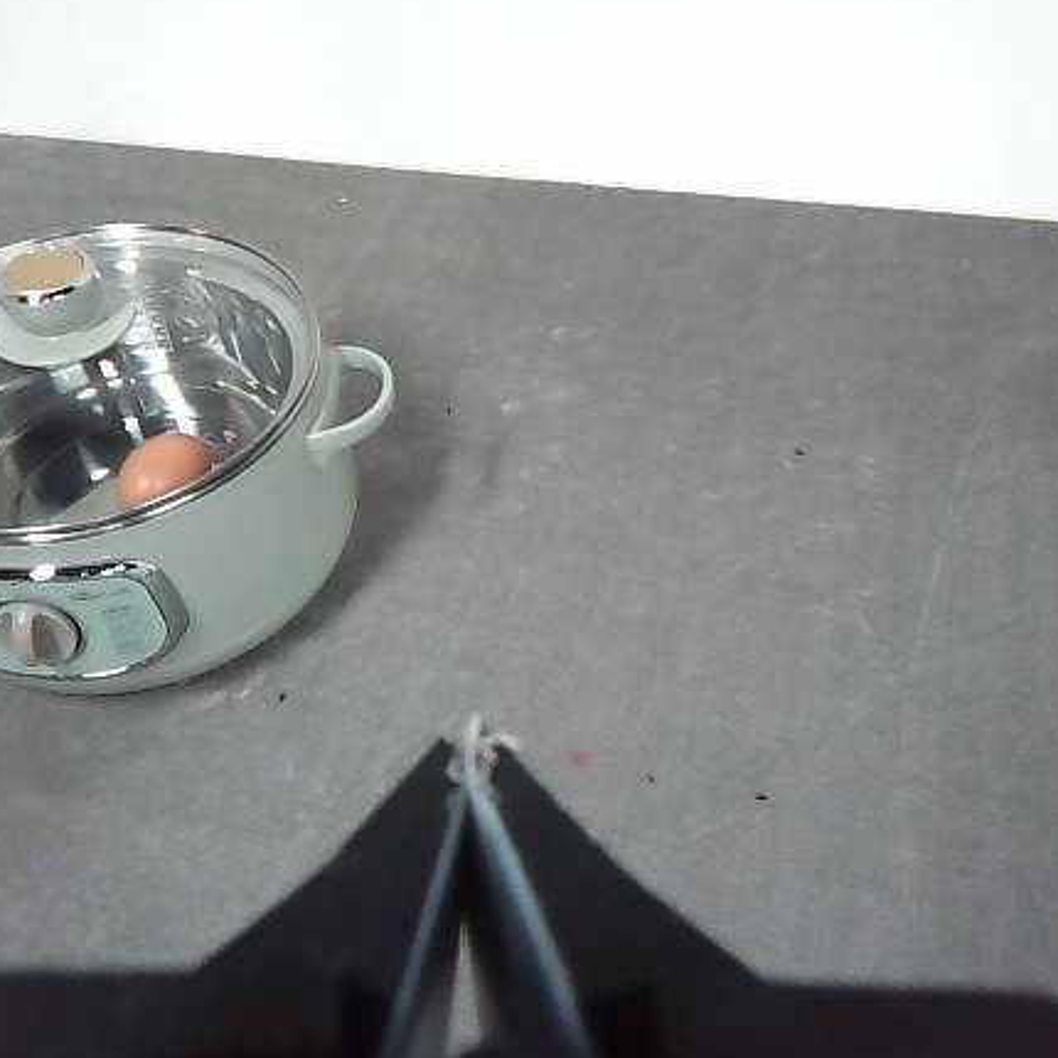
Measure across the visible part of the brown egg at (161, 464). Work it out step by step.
Real span ~ 5.2 cm
Edges: (115, 488), (203, 444)
Span in pixels = sqrt((203 - 115)**2 + (488 - 444)**2) = 98 px
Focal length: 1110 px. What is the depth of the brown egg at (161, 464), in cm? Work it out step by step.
Distance from the camera = focal length * real span / span in pixels = 1110 * 5.2 / 98 = 58.9 cm
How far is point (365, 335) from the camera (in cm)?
76.4
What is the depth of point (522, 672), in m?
0.58
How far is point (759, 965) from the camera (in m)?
0.47
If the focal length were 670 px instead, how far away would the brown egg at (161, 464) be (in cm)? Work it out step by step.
Distance from the camera = focal length * real span / span in pixels = 670 * 5.2 / 98 = 35.6 cm
